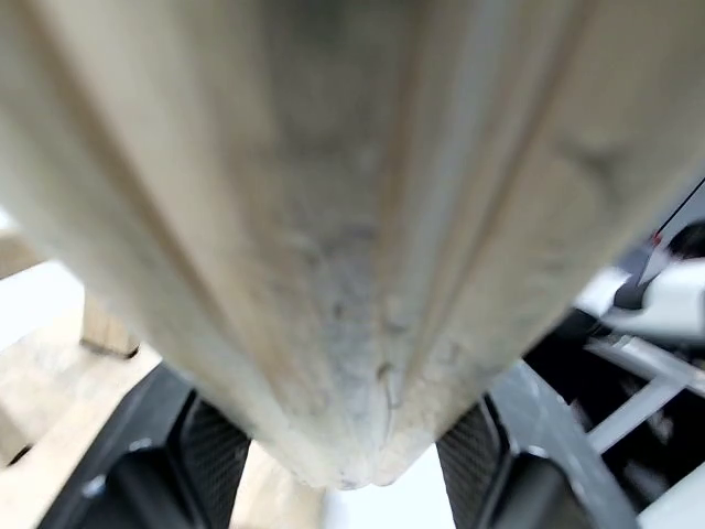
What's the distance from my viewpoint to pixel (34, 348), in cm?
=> 23.2 centimeters
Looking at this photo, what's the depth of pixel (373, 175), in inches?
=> 1.4 inches
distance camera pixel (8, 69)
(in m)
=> 0.032 meters
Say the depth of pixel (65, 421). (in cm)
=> 20.2 centimeters
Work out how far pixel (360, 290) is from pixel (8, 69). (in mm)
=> 44 millimeters
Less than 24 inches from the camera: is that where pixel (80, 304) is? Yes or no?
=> yes
